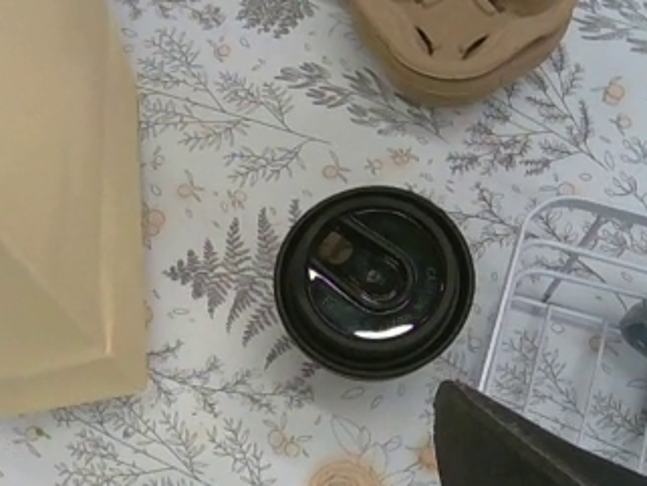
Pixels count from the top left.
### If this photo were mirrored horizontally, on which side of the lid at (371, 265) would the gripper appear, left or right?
Right

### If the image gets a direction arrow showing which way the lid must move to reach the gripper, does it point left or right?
Left

